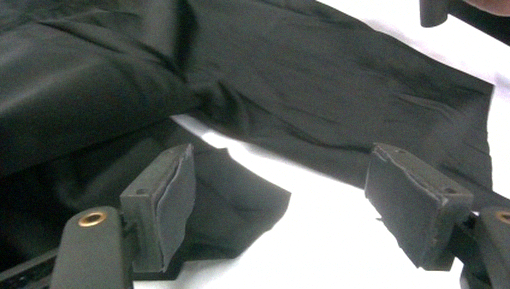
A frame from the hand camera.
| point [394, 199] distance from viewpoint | 0.08 metres |
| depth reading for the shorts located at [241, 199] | 0.15 metres |
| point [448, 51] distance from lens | 0.30 metres |
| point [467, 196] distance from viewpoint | 0.06 metres |
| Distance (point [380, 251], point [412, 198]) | 0.10 metres |
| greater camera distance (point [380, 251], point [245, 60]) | point [245, 60] |
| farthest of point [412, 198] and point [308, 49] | point [308, 49] |
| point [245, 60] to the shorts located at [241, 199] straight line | 0.12 metres |
